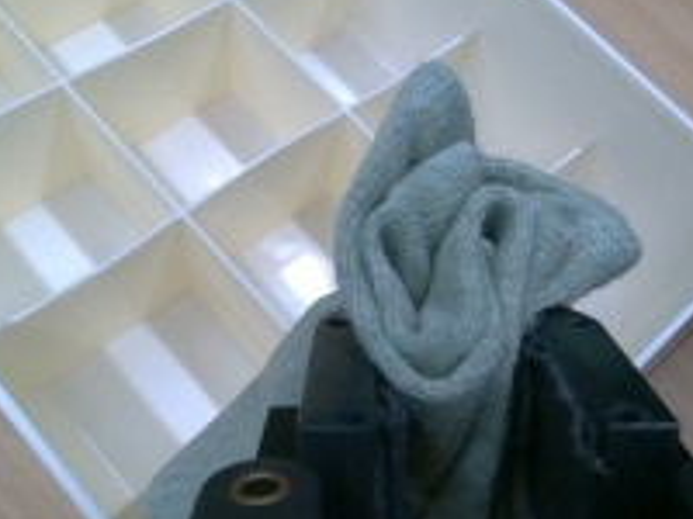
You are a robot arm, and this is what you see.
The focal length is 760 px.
**Question:** What's the distance from my viewpoint to the spot at [642, 102]? [m] Tell me briefly.
**Answer:** Approximately 0.227 meters.

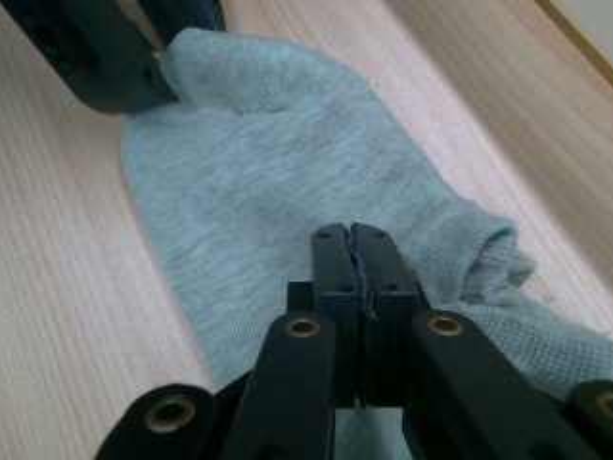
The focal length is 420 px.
**Question:** What's the distance from my viewpoint to the spot at [518, 37]? [m] Tell me briefly.
**Answer:** Approximately 0.135 meters.

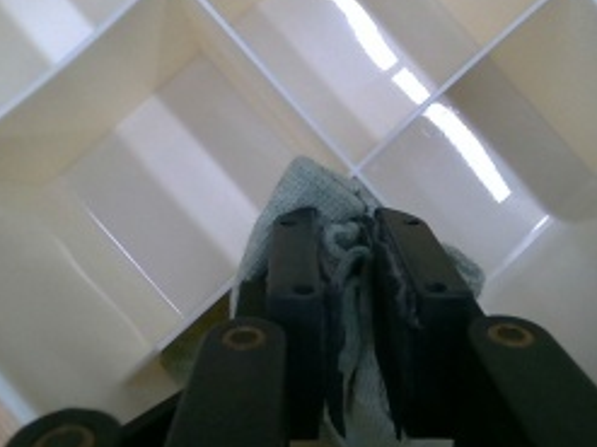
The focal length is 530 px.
**Question:** What's the distance from my viewpoint to the spot at [242, 223]? [m] Tell me briefly.
**Answer:** Approximately 0.154 meters.

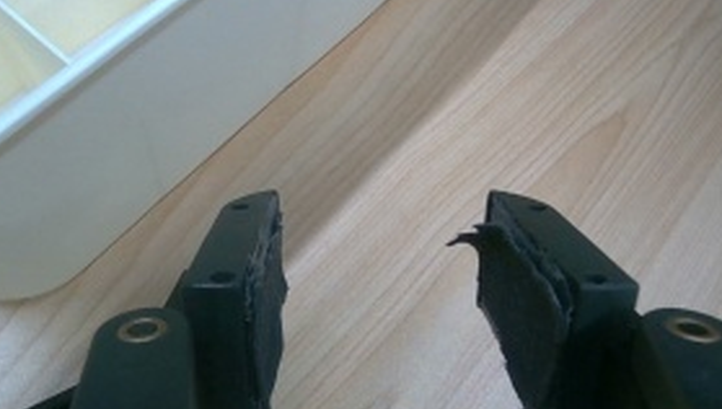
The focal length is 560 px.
**Question:** What's the distance from my viewpoint to the spot at [637, 58]? [m] Tell me briefly.
**Answer:** Approximately 0.236 meters.

